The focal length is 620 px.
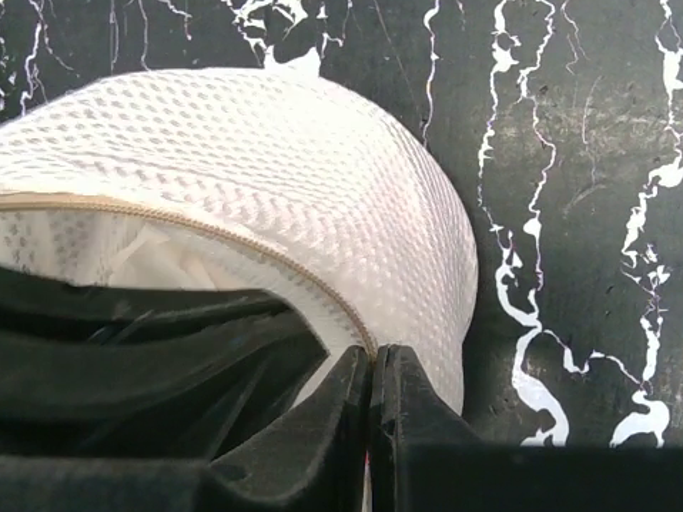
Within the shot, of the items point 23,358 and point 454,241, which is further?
point 454,241

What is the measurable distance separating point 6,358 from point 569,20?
223 mm

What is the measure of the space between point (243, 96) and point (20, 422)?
0.119m

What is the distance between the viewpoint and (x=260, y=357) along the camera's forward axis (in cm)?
16.6

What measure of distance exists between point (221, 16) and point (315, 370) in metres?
0.188

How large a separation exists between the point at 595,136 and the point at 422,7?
0.293 feet

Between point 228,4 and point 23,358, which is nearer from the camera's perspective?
point 23,358

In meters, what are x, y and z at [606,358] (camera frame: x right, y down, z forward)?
(0.108, 0.042, 0.241)

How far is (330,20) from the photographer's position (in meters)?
0.275

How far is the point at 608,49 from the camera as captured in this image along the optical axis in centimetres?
23.4

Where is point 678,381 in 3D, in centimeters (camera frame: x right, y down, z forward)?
(13.4, 5.0, 23.1)

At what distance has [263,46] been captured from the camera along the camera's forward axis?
28.8cm

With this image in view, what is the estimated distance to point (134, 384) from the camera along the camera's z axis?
0.137m

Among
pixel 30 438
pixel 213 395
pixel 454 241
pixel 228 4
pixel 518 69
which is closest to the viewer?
pixel 30 438

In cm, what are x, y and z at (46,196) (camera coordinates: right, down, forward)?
(-6.4, -1.3, 14.3)

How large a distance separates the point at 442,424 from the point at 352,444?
19 millimetres

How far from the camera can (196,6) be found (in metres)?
0.299

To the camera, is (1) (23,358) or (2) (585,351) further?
(2) (585,351)

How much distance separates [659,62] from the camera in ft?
0.747

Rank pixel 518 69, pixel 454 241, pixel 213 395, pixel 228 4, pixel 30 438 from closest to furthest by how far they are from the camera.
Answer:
pixel 30 438, pixel 213 395, pixel 454 241, pixel 518 69, pixel 228 4

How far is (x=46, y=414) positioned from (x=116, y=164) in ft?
0.204

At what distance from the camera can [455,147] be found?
258mm

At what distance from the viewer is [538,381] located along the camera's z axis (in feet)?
0.824
